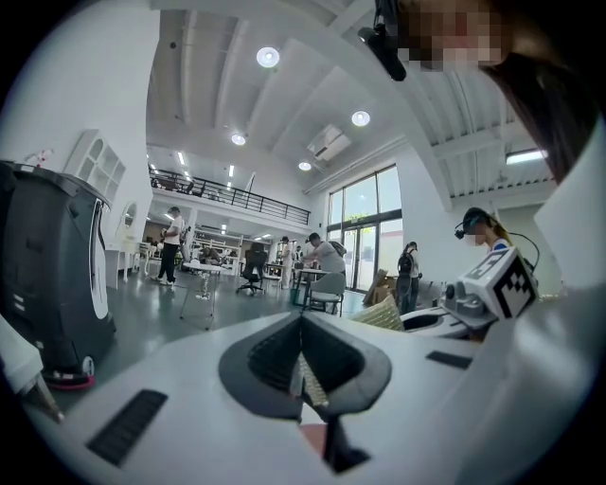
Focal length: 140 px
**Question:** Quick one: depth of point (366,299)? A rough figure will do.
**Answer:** 326 cm

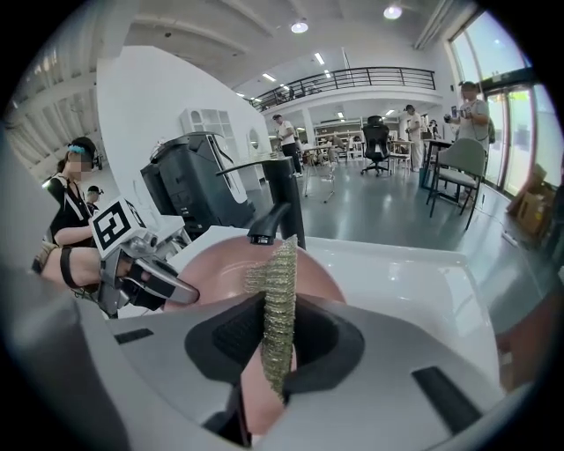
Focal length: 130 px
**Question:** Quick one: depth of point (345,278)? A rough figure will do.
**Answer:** 19 cm

